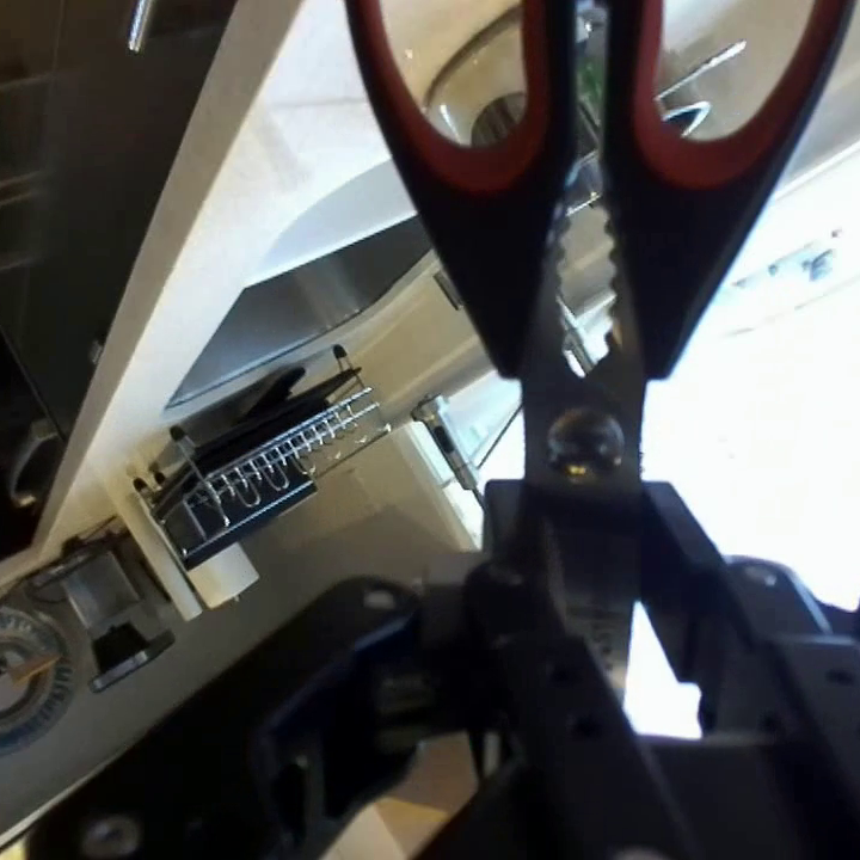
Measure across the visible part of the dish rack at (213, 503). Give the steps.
Real size ≈ 44.3 cm
Edges: (153, 517), (366, 385)
Size in pixels = sqrt((366 - 153)^2 + (517 - 385)^2) = 251 px
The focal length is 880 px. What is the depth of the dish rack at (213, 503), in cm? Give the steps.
Depth = focal length * real size / size in pixels = 880 * 44.3 / 251 = 155.3 cm
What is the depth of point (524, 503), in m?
0.15
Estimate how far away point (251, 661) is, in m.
0.10
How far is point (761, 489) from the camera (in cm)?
119.6
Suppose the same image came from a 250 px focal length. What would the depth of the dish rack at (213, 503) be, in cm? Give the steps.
Depth = focal length * real size / size in pixels = 250 * 44.3 / 251 = 44.1 cm
